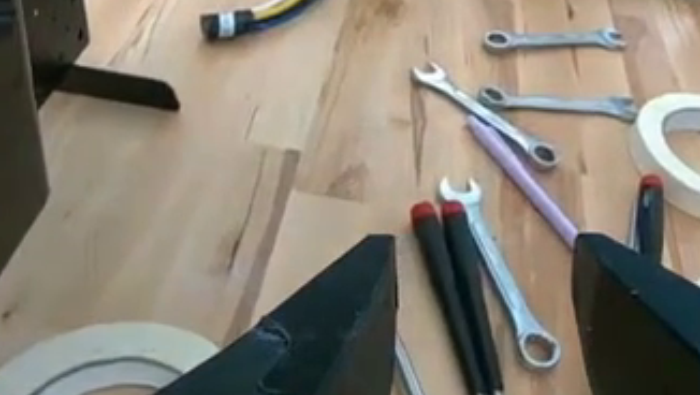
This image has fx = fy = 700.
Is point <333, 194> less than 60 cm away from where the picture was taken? yes
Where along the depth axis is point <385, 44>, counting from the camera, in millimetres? 507
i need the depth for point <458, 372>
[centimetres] 33
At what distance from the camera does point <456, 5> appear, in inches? 22
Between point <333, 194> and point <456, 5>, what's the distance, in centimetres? 25
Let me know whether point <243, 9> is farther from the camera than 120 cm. no
